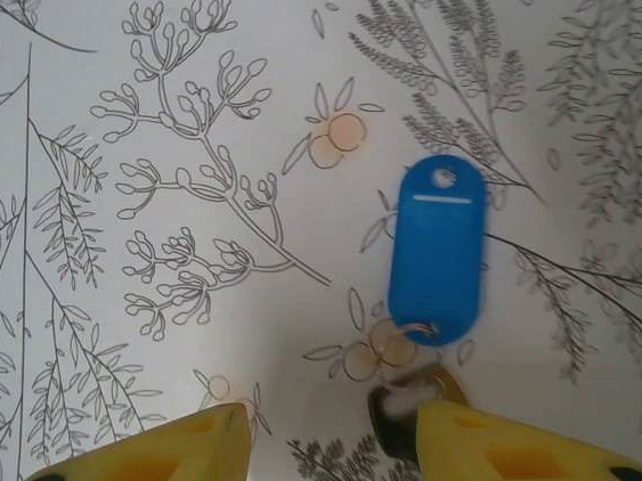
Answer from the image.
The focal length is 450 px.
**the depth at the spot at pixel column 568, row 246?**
0.112 meters

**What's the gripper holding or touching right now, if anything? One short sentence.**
It doesn't appear to be holding anything; the fingers are apart.

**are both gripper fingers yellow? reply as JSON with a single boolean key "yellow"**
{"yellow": true}

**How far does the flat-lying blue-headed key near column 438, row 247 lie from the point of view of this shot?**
0.113 meters

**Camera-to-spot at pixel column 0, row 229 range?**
0.133 meters

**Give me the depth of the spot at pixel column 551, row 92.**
0.117 meters

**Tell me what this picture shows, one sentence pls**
A blue plastic tag with a ring and a dark, brass-edged piece lies on a pale surface printed with line drawings of plants, with two gripper fingers at the bottom edge.

